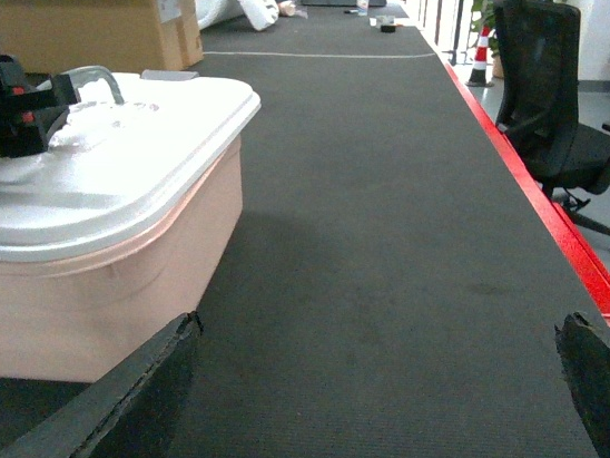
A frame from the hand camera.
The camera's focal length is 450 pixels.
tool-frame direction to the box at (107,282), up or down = down
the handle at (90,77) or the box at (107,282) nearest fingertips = box
